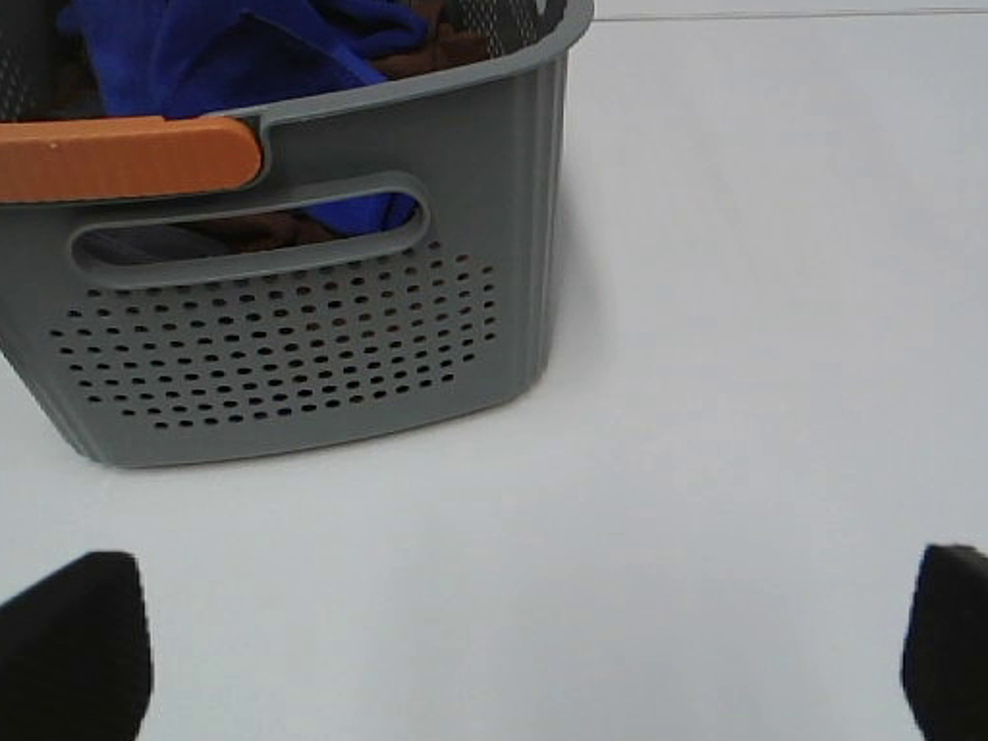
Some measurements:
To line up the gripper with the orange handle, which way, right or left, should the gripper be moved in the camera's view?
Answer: left
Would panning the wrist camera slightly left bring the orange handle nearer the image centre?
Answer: yes
